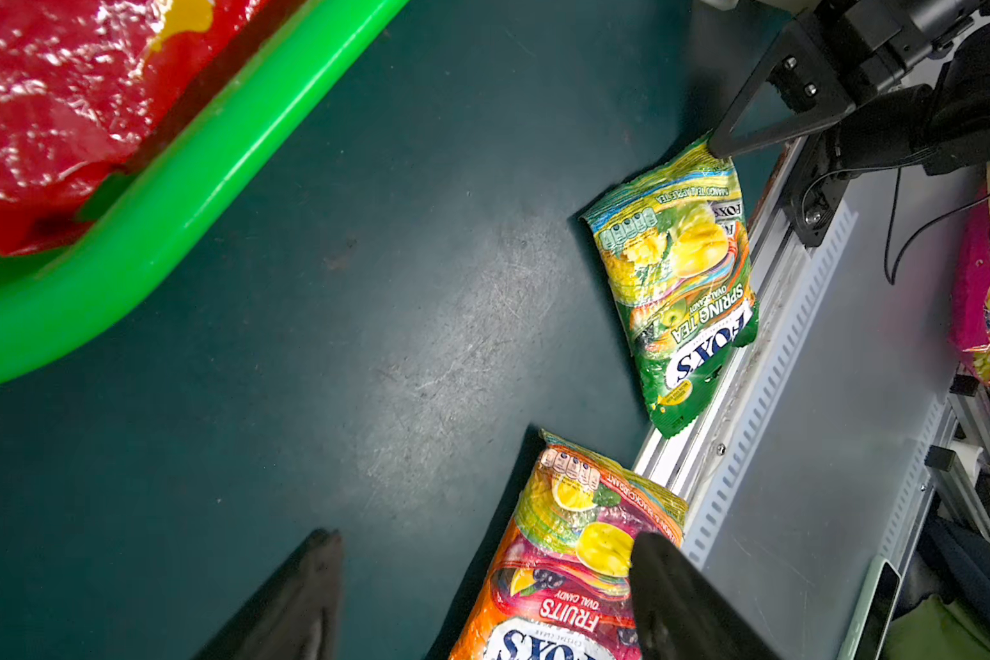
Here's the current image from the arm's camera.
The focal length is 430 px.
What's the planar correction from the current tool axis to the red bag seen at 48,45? Left by 9.8 centimeters; up by 9.5 centimeters.
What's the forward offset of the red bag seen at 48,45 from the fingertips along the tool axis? Approximately 4.8 centimeters.
